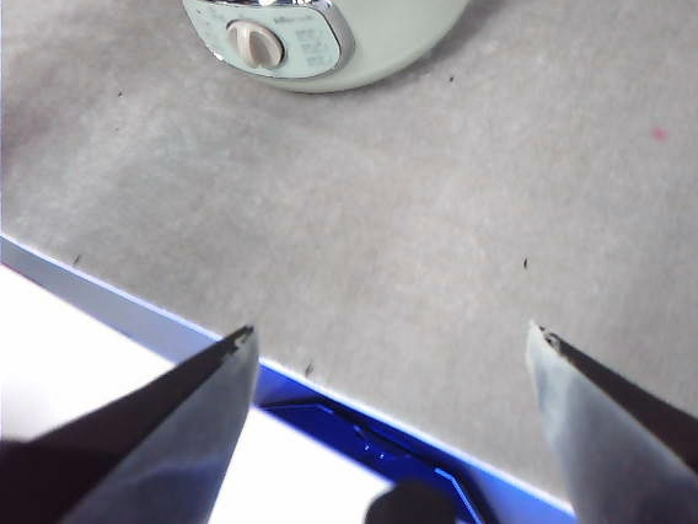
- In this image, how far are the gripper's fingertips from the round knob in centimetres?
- 29.1 cm
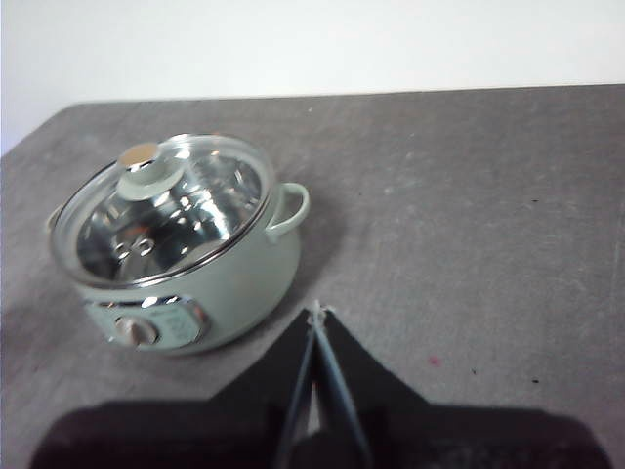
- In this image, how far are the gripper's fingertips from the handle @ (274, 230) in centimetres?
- 29.7 cm
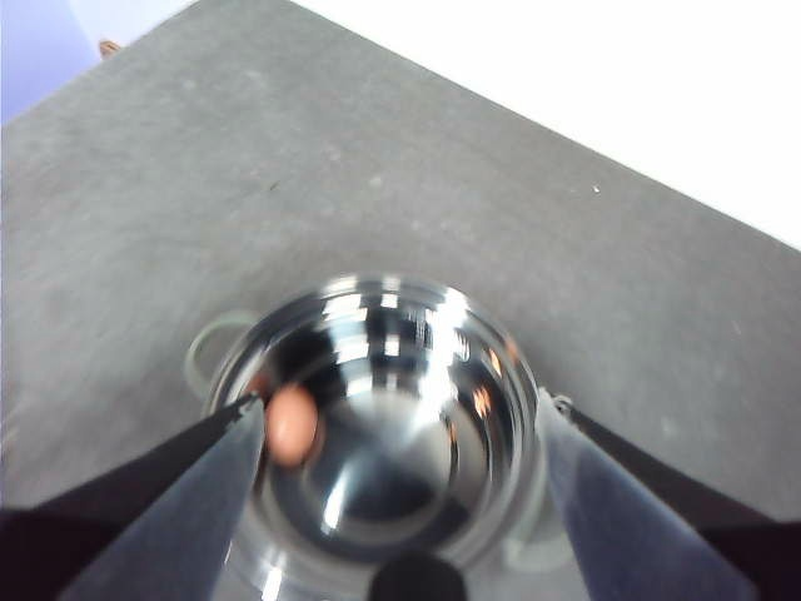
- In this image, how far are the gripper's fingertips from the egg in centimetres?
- 30.4 cm
